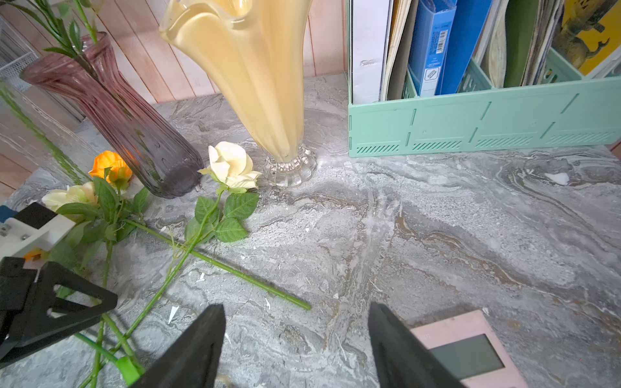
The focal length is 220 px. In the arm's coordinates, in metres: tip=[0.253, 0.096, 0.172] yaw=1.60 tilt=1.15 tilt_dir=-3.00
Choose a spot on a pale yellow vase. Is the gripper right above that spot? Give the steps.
Pale yellow vase: at (242, 38)
Spot straight below the gripper: (336, 349)
Error right in the image ≈ -0.035 m
Error up in the image ≈ 0.173 m
Image right, in the arm's axes = (cos(yaw), sin(yaw)) = (cos(1.60), sin(1.60)) = (-0.029, 1.000)
Image up, in the arm's axes = (-sin(yaw), cos(yaw)) = (-1.000, -0.029)
Move = error right · image right + error up · image up = -0.035 · (-0.029, 1.000) + 0.173 · (-1.000, -0.029) = (-0.172, -0.040) m
Goal = tip + move = (0.253, 0.096) + (-0.172, -0.040) = (0.081, 0.056) m
Length of the move = √((-0.172)² + (-0.040)²) = 0.177 m
Lined up (within 0.02 m)? 0.177 ≥ 0.02, so no
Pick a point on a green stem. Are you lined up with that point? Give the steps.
Green stem: at (147, 229)
Spot straight below the gripper: (336, 349)
Error right in the image ≈ -0.293 m
Error up in the image ≈ 0.155 m
Image right, in the arm's axes = (cos(yaw), sin(yaw)) = (cos(1.60), sin(1.60)) = (-0.029, 1.000)
Image up, in the arm's axes = (-sin(yaw), cos(yaw)) = (-1.000, -0.029)
Move = error right · image right + error up · image up = -0.293 · (-0.029, 1.000) + 0.155 · (-1.000, -0.029) = (-0.147, -0.297) m
Goal = tip + move = (0.253, 0.096) + (-0.147, -0.297) = (0.106, -0.201) m
Length of the move = √((-0.147)² + (-0.297)²) = 0.331 m
Lined up (within 0.02 m)? 0.331 ≥ 0.02, so no
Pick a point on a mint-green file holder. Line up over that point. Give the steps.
Mint-green file holder: at (393, 123)
Spot straight below the gripper: (336, 349)
Error right in the image ≈ 0.107 m
Error up in the image ≈ 0.235 m
Image right, in the arm's axes = (cos(yaw), sin(yaw)) = (cos(1.60), sin(1.60)) = (-0.029, 1.000)
Image up, in the arm's axes = (-sin(yaw), cos(yaw)) = (-1.000, -0.029)
Move = error right · image right + error up · image up = 0.107 · (-0.029, 1.000) + 0.235 · (-1.000, -0.029) = (-0.238, 0.100) m
Goal = tip + move = (0.253, 0.096) + (-0.238, 0.100) = (0.015, 0.196) m
Length of the move = √((-0.238)² + 0.100²) = 0.258 m
Already lined up (within 0.02 m)? 0.258 ≥ 0.02, so no
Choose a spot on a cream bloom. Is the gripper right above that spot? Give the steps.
Cream bloom: at (229, 160)
Spot straight below the gripper: (336, 349)
Error right in the image ≈ -0.132 m
Error up in the image ≈ 0.217 m
Image right, in the arm's axes = (cos(yaw), sin(yaw)) = (cos(1.60), sin(1.60)) = (-0.029, 1.000)
Image up, in the arm's axes = (-sin(yaw), cos(yaw)) = (-1.000, -0.029)
Move = error right · image right + error up · image up = -0.132 · (-0.029, 1.000) + 0.217 · (-1.000, -0.029) = (-0.213, -0.138) m
Goal = tip + move = (0.253, 0.096) + (-0.213, -0.138) = (0.040, -0.042) m
Length of the move = √((-0.213)² + (-0.138)²) = 0.254 m
Lined up (within 0.02 m)? 0.254 ≥ 0.02, so no
